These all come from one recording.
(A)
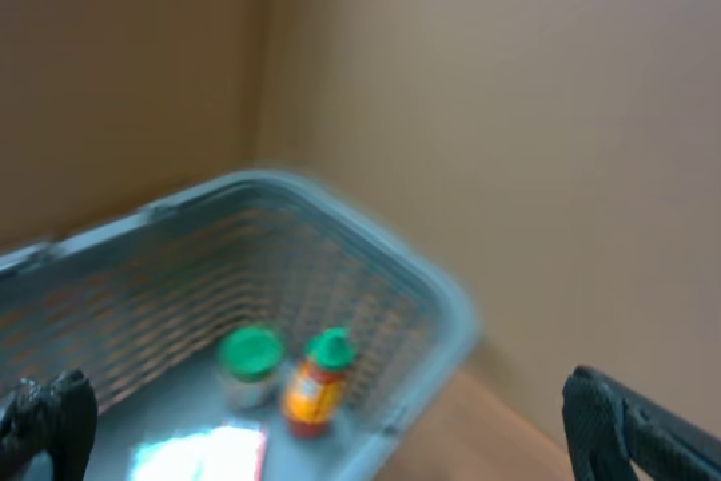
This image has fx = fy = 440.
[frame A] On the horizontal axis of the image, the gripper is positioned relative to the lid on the right.
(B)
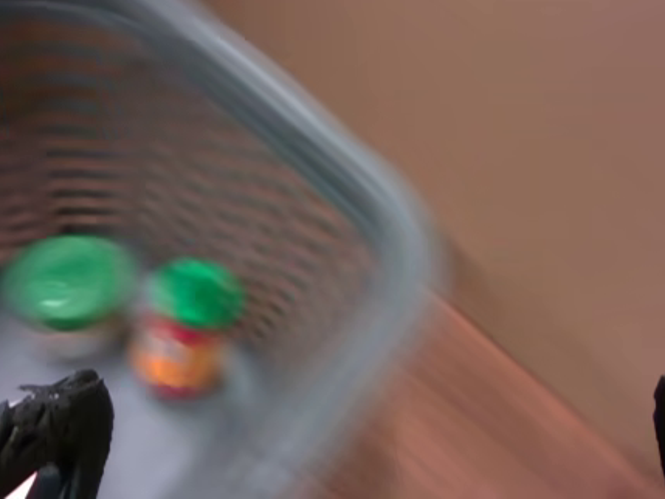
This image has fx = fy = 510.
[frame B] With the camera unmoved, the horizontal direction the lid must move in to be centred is right.
